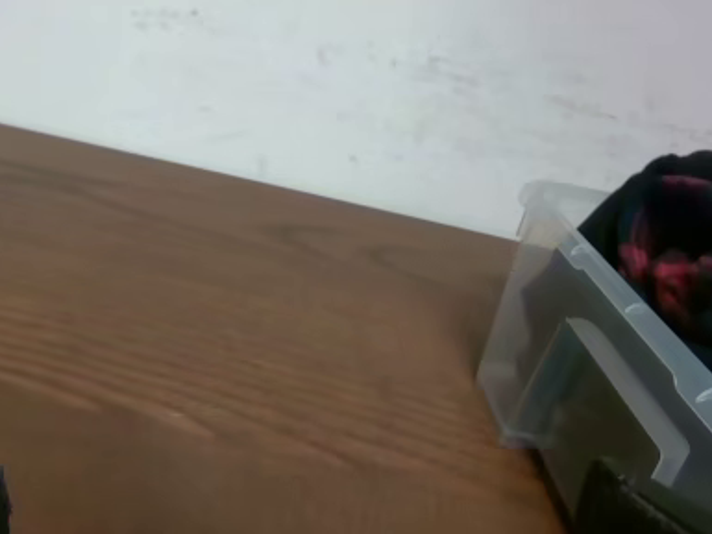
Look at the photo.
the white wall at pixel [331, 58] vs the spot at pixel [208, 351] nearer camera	The spot at pixel [208, 351].
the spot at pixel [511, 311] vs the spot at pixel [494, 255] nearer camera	The spot at pixel [511, 311].
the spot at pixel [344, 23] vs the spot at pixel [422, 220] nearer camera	The spot at pixel [344, 23].
